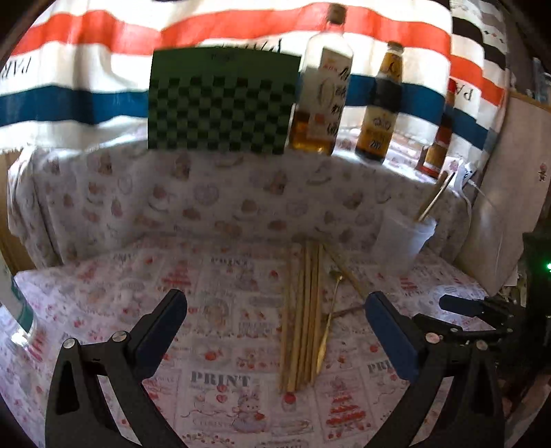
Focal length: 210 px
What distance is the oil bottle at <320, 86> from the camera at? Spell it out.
Twenty-three centimetres

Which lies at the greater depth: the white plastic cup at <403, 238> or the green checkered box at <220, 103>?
The white plastic cup

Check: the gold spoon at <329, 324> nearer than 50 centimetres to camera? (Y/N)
Y

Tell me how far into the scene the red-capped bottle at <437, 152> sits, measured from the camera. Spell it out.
Thirty-four centimetres

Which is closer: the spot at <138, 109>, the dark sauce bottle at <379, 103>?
The spot at <138, 109>

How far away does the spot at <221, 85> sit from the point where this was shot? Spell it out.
Nineteen centimetres

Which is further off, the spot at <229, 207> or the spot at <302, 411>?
The spot at <229, 207>

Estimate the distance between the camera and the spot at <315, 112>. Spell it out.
Twenty-five centimetres

